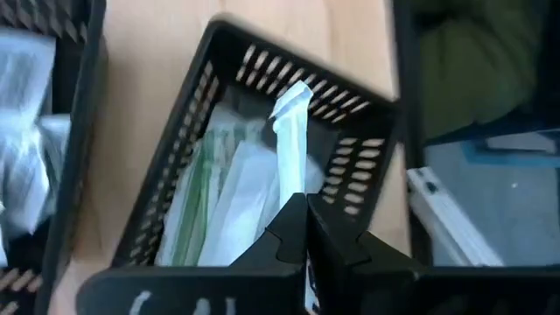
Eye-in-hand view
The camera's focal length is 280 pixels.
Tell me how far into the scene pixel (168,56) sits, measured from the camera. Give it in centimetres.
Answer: 18 cm
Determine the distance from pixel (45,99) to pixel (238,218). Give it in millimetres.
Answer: 123 mm
